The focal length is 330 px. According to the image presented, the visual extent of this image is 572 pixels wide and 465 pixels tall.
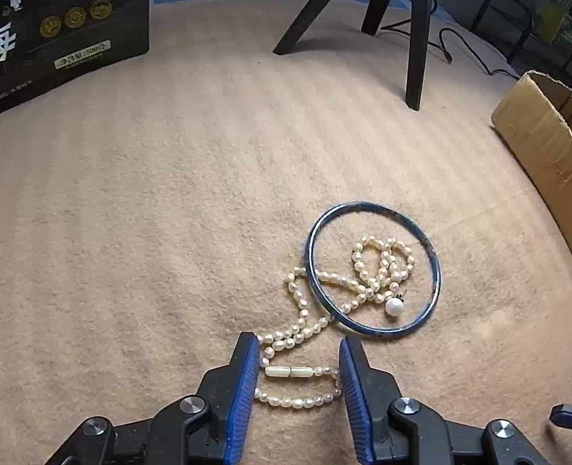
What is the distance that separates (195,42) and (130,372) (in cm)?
24.9

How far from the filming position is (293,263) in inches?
5.65

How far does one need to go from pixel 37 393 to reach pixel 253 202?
13.5 centimetres

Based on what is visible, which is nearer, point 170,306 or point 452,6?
point 170,306

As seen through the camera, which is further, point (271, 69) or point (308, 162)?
point (271, 69)

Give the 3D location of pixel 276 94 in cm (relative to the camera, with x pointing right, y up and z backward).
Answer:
(-0.7, 9.3, -20.7)

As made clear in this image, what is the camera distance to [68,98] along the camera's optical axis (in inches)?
7.21

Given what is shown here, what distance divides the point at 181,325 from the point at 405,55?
12.65 inches

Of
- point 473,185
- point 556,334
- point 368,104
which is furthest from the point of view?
point 368,104

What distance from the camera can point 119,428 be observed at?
0.068m

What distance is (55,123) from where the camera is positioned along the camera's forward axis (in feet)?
0.556

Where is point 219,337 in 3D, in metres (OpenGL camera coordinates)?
(-0.026, -0.041, -0.122)

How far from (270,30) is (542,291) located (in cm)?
30.4

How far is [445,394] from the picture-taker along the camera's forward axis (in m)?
0.121

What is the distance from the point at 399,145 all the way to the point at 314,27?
178mm

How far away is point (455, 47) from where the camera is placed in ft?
1.111

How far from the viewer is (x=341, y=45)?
269 mm

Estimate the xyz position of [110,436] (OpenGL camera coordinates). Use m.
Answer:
(-0.045, -0.050, -0.061)

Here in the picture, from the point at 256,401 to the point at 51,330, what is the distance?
0.093m

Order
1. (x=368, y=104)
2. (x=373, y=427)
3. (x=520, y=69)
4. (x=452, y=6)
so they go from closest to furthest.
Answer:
1. (x=373, y=427)
2. (x=368, y=104)
3. (x=520, y=69)
4. (x=452, y=6)

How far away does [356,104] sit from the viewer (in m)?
0.217

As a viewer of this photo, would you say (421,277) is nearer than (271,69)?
Yes

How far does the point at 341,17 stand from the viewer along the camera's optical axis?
31.2 centimetres
